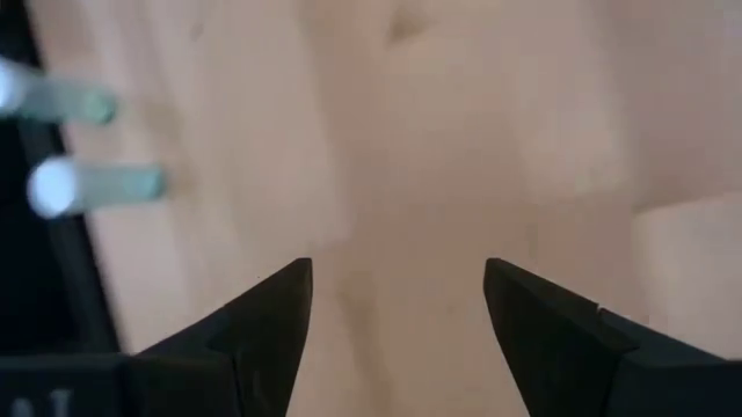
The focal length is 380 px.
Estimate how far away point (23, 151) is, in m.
0.260
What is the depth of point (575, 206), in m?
0.186
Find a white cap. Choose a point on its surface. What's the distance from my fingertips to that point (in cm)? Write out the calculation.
Where the fingertips would meet: at (406, 274), depth ≈ 10.9 cm
White cap: at (52, 181), depth ≈ 18.1 cm
Ahead = object depth − fingertip depth = 18.1 − 10.9 = 7.2 cm
Right of the fingertips ≈ -16.5 cm
Down from the fingertips ≈ -3.3 cm
Straight-line distance = √(ahead² + right² + down²) = √(7.2² + (-16.5)² + (-3.3)²) = 18.3 cm
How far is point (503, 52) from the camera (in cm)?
18.5
